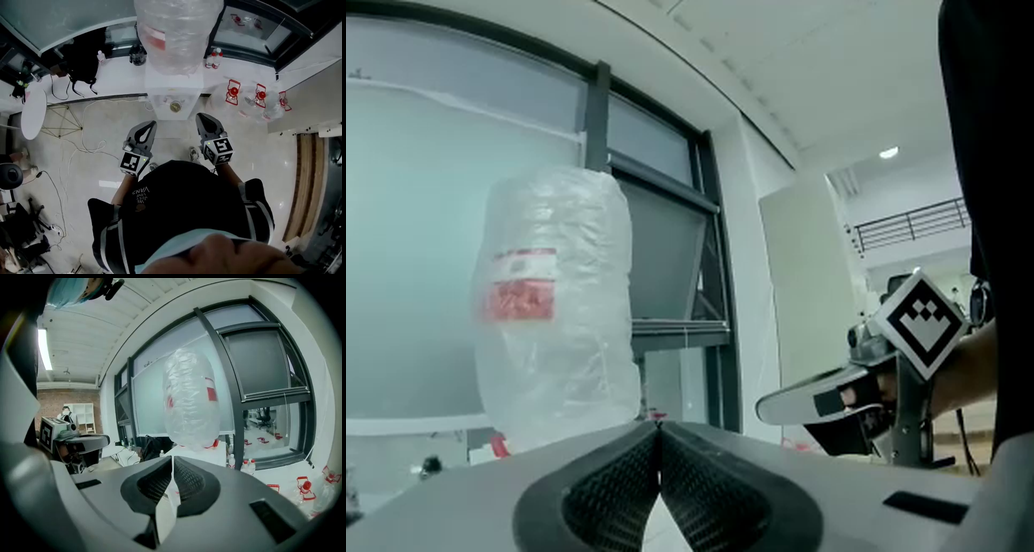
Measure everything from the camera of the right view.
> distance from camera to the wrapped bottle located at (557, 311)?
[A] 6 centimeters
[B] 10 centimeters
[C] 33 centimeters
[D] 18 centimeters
[C]
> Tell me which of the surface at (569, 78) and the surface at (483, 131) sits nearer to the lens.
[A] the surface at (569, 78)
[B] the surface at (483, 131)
[B]
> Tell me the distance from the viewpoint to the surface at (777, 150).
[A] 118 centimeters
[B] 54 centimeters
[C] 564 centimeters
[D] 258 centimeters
[D]
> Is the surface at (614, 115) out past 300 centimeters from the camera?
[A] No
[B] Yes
[A]
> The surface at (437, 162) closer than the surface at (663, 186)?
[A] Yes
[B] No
[A]
